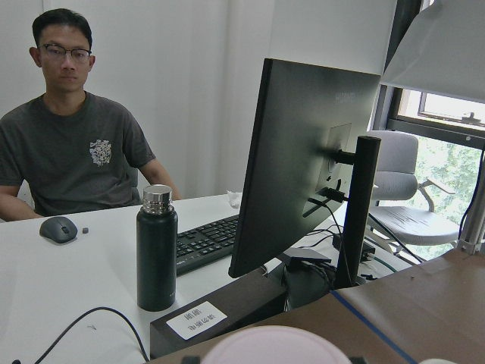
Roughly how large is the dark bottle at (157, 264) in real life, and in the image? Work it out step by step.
Physical size ~ 23.1 cm
Opposite edges: (157, 184), (157, 310)
Size in pixels = 310 - 184 = 126 px
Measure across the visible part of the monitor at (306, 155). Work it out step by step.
Physical size ~ 30.9 cm
Opposite edges: (292, 244), (322, 67)
Size in pixels = sqrt((322 - 292)**2 + (244 - 67)**2) = 180 px
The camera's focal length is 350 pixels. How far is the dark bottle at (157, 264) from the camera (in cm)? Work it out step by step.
Depth = focal length * physical size / size in pixels = 350 * 23.1 / 126 = 64.2 cm
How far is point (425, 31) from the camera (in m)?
2.122
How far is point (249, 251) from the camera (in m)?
0.525
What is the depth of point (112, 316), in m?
0.618
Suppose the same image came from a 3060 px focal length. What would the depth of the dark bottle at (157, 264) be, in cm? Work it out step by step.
Depth = focal length * physical size / size in pixels = 3060 * 23.1 / 126 = 561.0 cm
